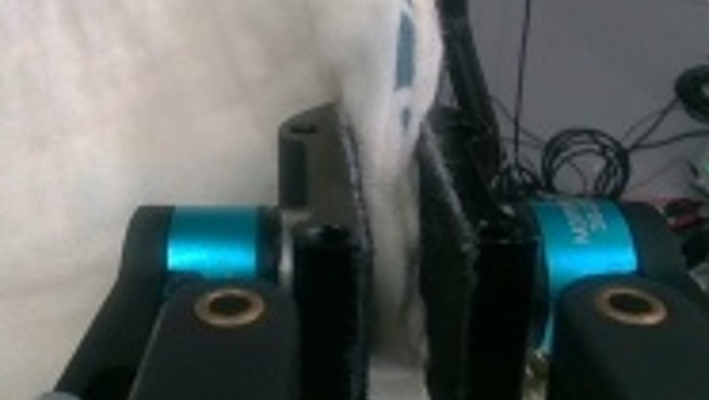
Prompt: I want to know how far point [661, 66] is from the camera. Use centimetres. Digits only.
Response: 187.4

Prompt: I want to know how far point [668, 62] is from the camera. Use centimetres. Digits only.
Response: 189.6

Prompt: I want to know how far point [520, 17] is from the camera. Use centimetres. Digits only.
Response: 195.9

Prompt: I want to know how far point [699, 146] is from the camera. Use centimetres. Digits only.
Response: 165.4

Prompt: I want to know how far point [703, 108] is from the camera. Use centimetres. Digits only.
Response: 172.0

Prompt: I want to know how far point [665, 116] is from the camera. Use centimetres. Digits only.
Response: 171.9

